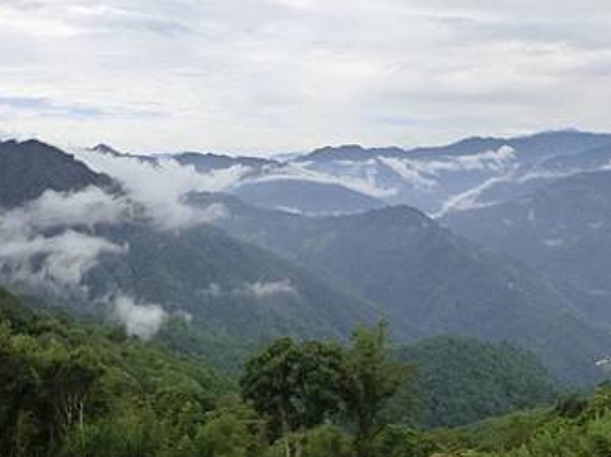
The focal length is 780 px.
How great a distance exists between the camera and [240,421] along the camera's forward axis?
30.1m

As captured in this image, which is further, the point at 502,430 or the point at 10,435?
the point at 502,430

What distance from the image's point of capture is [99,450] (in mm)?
23155

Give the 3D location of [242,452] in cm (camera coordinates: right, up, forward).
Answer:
(-215, -752, 2665)

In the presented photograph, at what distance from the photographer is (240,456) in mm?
26302

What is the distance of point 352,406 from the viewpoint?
23.6 meters

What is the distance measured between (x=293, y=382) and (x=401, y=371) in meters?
3.34

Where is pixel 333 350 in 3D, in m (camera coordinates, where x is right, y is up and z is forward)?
(0.79, -3.50, 22.82)

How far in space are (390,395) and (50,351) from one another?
32.9 ft

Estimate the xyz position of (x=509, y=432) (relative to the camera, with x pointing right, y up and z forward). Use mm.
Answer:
(13179, -13221, 52365)

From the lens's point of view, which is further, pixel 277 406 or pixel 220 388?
pixel 220 388

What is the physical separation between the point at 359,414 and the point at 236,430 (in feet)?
21.1

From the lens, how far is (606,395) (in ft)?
140

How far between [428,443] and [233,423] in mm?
7034

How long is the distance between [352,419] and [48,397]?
8963 mm

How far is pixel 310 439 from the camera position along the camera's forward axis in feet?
83.1

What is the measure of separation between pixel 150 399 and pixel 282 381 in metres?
14.7

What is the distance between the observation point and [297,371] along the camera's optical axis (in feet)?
73.5

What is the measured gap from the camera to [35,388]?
21.7 meters

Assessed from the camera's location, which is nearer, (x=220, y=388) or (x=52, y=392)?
(x=52, y=392)

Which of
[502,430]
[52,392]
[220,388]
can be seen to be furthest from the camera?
[220,388]

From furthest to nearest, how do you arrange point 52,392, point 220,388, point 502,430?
point 220,388 > point 502,430 > point 52,392

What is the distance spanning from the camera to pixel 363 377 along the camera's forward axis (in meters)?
23.1
